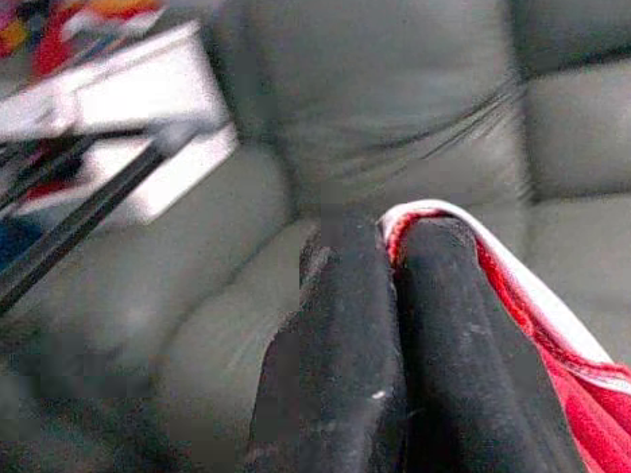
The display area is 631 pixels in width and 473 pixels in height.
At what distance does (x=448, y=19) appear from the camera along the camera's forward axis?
34.24 inches

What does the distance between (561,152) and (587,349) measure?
869mm

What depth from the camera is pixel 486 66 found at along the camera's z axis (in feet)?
2.94

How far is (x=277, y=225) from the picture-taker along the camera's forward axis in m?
1.03

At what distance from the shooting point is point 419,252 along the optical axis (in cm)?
7.8

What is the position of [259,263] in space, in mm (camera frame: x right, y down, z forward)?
(-94, 45, 951)

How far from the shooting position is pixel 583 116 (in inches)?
33.59

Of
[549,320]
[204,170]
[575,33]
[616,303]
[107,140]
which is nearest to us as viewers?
[549,320]

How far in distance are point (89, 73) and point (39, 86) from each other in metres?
0.07

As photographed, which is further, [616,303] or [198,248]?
[198,248]

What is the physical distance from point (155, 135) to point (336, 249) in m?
0.44

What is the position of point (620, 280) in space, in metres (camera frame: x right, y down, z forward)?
(0.388, 0.057, 0.677)

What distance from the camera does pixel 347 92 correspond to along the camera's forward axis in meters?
0.94

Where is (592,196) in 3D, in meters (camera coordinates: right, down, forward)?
(0.445, -0.065, 0.852)

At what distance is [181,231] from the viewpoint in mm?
904

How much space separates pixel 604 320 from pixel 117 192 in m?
0.55

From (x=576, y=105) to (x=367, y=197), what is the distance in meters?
0.38

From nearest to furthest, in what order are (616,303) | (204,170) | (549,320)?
(549,320), (616,303), (204,170)

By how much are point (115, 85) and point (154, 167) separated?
0.49 metres

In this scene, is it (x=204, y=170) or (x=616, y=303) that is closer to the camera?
(x=616, y=303)

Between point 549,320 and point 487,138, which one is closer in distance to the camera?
point 549,320

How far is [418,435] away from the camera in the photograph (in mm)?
61

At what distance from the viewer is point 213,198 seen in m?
0.97
